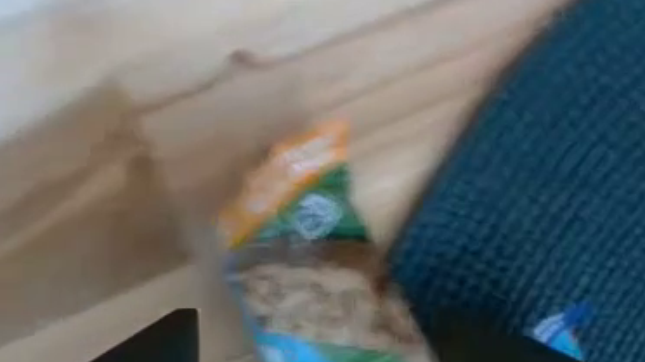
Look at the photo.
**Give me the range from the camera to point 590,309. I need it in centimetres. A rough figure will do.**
16 centimetres

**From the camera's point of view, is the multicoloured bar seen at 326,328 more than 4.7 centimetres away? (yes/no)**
yes

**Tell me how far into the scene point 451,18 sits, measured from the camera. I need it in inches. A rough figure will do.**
5 inches

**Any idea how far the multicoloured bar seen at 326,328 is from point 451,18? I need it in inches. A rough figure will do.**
3 inches

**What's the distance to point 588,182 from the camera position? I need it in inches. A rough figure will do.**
6 inches

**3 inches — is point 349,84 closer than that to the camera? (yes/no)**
no

